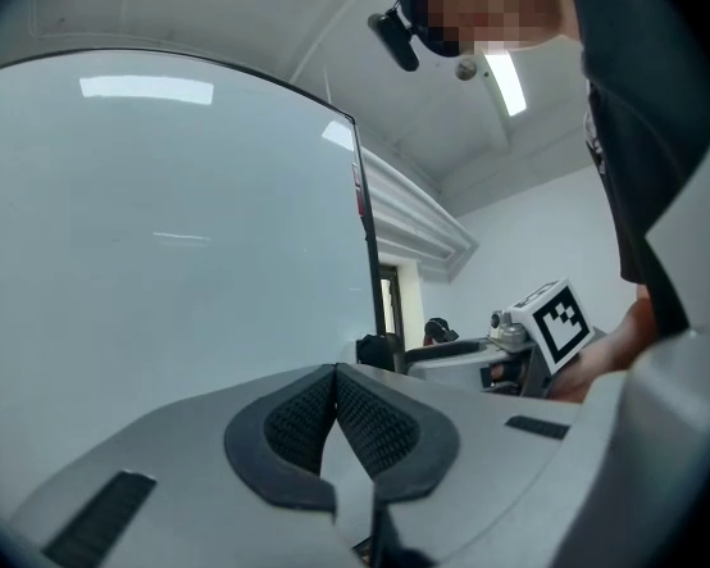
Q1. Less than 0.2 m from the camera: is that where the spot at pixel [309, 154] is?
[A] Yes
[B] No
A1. B

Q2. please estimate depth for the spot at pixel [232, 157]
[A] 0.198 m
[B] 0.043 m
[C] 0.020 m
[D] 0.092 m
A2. A

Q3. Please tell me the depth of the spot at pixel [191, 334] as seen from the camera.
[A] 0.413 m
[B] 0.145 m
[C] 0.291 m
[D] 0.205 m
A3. B

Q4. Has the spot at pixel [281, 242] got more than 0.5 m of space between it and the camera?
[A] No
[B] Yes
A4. A

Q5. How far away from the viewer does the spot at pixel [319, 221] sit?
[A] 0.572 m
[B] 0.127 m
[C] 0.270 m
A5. C

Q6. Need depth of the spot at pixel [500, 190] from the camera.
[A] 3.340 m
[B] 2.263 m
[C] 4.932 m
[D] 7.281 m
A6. B

